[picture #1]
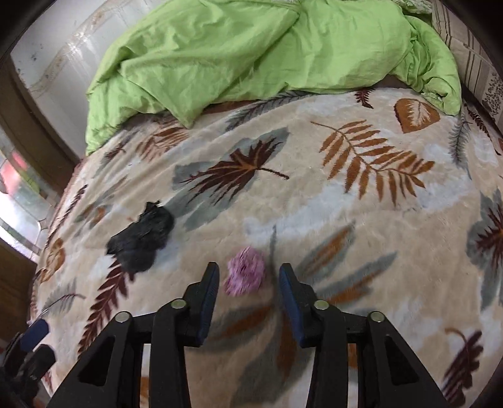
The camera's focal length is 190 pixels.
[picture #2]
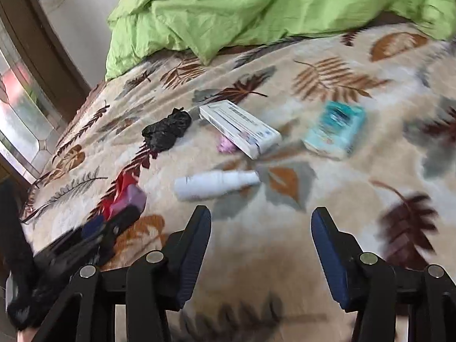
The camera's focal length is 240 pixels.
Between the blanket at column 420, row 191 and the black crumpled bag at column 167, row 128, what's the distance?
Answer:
Around 13in
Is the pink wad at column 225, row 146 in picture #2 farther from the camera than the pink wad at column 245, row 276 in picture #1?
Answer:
Yep
